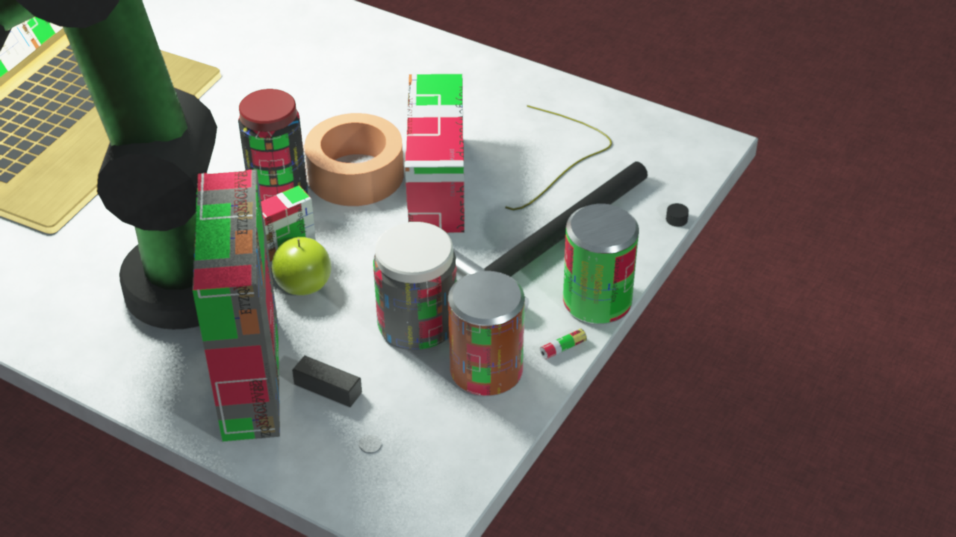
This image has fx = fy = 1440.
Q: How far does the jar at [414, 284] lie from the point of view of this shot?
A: about 4.6 ft
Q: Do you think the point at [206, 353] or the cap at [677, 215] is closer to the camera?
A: the point at [206, 353]
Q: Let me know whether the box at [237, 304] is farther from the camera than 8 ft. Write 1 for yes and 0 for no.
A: 0
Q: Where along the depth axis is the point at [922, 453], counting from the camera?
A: about 8.1 ft
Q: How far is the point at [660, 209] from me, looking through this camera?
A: about 5.4 ft
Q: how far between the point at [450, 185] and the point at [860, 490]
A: about 3.8 ft
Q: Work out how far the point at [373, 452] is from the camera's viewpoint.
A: about 4.5 ft
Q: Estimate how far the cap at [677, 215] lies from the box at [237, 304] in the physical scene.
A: about 1.8 ft
